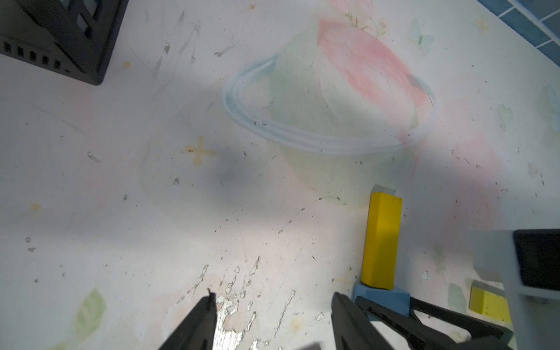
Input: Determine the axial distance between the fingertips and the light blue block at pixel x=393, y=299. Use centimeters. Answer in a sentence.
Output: Along the tool axis, the light blue block at pixel x=393, y=299 sits beyond the tool tip by 6.2 cm.
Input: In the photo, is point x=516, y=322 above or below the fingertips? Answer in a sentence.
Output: In the photo, point x=516, y=322 is below the fingertips.
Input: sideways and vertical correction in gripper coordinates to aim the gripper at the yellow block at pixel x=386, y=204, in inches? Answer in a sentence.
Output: The alignment correction needed for the yellow block at pixel x=386, y=204 in the tool frame is 4.6 in right and 0.9 in down.
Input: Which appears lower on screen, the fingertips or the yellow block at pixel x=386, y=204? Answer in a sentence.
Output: In the camera image, the fingertips appear lower than the yellow block at pixel x=386, y=204.
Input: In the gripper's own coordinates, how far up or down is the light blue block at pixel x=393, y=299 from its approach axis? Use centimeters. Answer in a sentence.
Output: For the arm to point straight at the light blue block at pixel x=393, y=299, its up/down shift in the gripper frame is 9.1 cm down.
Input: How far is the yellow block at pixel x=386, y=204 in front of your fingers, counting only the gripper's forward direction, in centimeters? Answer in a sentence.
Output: Measured along the approach axis, the fingertips are short of the yellow block at pixel x=386, y=204 by 11.3 cm.
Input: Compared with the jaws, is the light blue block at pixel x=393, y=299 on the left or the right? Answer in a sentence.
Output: For alignment with the light blue block at pixel x=393, y=299, the direction of travel is right.
